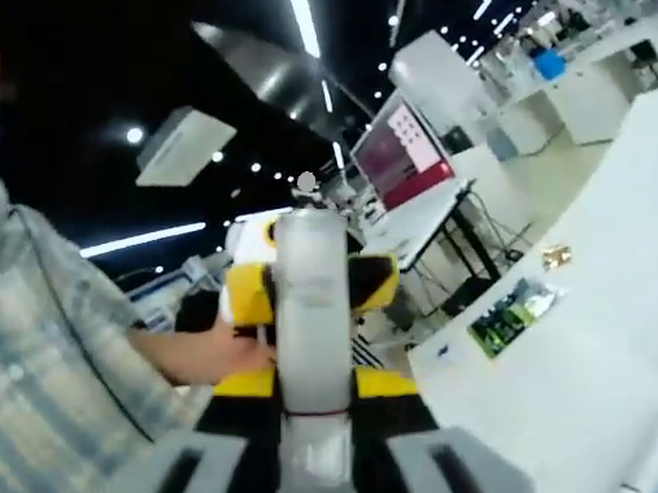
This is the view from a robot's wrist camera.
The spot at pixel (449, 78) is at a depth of 11.4 ft.
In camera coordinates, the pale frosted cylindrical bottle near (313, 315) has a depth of 0.3 ft.
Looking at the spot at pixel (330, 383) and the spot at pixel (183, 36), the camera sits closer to the spot at pixel (330, 383).
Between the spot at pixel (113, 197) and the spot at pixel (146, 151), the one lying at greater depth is the spot at pixel (113, 197).
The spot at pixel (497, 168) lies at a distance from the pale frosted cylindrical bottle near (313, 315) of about 6.9 ft.
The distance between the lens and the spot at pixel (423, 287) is 5.9 ft.
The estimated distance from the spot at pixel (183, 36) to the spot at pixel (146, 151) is 3.8 ft.
